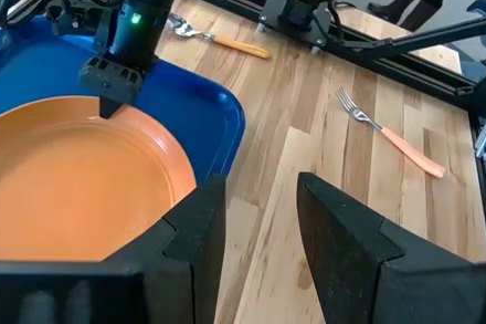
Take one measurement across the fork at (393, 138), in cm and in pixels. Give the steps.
Real size ≈ 20.3 cm
Opposite edges: (337, 95), (441, 176)
Size in pixels = √((441 − 337)² + (176 − 95)²) = 132 px
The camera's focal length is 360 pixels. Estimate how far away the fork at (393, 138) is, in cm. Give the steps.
Depth = focal length × real size ÷ size in pixels = 360 × 20.3 ÷ 132 = 55.4 cm
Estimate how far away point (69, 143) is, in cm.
41.9
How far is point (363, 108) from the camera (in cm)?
59.9
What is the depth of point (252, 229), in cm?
42.7
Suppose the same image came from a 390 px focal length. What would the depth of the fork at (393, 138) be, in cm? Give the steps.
Depth = focal length × real size ÷ size in pixels = 390 × 20.3 ÷ 132 = 60.0 cm
